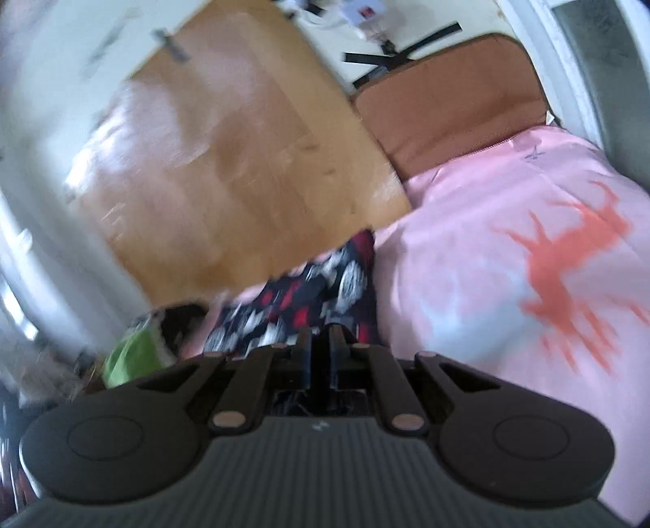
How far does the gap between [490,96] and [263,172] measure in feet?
1.445

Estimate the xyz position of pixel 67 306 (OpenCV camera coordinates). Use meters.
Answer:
(-0.810, 0.151, 0.695)

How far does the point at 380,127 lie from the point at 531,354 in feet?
1.359

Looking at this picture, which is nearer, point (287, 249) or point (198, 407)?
point (198, 407)

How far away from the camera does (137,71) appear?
0.464 meters

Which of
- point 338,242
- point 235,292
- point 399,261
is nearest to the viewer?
point 399,261

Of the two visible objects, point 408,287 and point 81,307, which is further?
point 81,307

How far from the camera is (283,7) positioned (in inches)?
15.14

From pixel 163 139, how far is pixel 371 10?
47.6 centimetres

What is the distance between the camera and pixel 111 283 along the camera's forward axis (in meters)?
0.792

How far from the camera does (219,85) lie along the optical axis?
0.470 metres

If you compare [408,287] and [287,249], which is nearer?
[408,287]

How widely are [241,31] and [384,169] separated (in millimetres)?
369

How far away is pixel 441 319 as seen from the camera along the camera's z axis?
0.257 meters

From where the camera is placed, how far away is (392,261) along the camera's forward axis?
1.304ft

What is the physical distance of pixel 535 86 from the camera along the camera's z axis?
35.8cm

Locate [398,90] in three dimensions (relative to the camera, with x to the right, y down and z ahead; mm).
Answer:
(130, -277, 422)

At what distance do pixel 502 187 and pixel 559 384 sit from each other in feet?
1.041

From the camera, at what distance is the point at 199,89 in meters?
0.478

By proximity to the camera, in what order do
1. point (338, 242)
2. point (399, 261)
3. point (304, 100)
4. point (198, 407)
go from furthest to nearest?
point (338, 242) → point (304, 100) → point (399, 261) → point (198, 407)

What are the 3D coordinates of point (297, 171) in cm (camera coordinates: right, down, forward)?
(-4.1, -16.2, 53.5)

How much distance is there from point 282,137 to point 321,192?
12.6cm

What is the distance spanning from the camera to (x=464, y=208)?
387 millimetres
